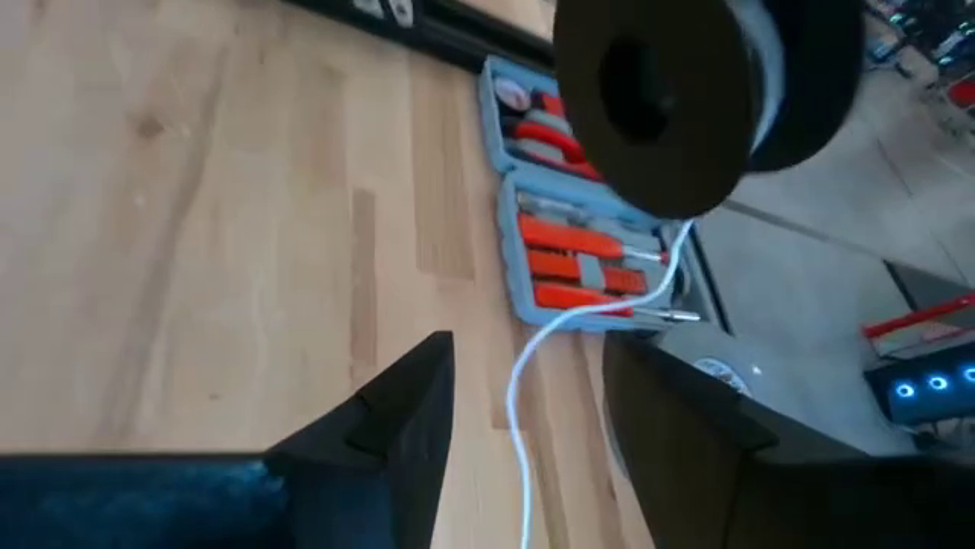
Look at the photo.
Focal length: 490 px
1. Relative to my fingertips, how far to the side is the spool at [686, 92]?
0.03 m to the right.
